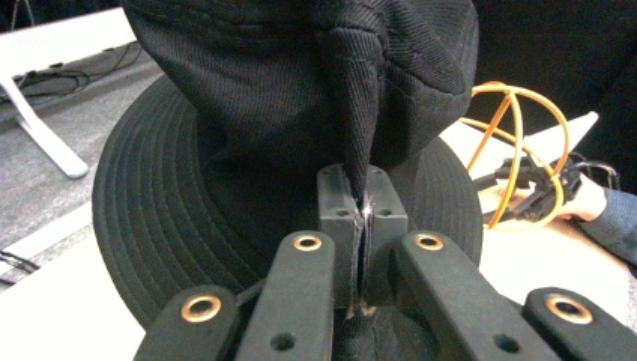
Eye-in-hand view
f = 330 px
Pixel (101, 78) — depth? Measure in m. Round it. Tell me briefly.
1.92 m or so.

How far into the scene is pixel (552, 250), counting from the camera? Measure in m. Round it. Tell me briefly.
Looks like 0.47 m.

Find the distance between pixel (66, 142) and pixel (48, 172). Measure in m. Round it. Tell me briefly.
Roughly 0.23 m.

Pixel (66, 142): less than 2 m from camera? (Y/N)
Y

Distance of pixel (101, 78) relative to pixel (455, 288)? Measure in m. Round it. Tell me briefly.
Straight line: 2.36 m.

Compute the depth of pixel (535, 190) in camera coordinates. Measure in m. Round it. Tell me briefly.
About 0.46 m from the camera.

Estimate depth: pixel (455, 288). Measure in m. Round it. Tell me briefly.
It's 0.06 m away.

